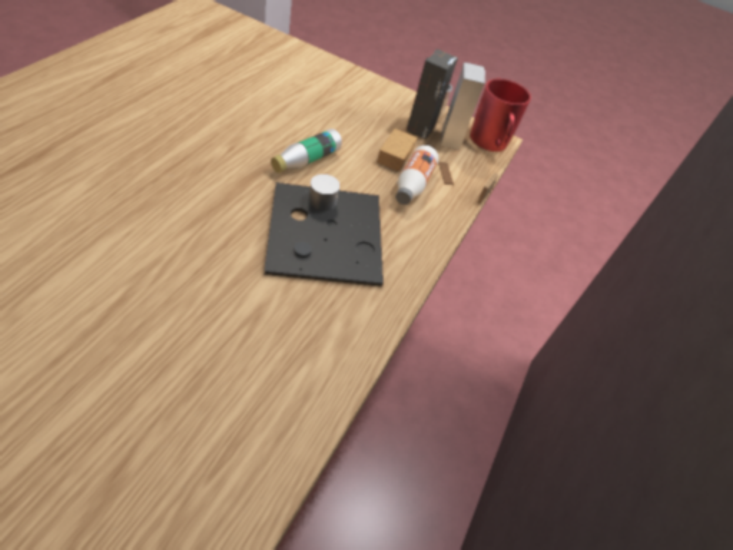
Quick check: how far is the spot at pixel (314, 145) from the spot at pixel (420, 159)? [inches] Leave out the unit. 7.8
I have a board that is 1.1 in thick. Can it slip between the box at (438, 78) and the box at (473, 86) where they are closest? no
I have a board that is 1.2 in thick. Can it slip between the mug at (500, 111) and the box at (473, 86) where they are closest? no
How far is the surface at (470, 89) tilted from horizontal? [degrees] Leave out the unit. 90
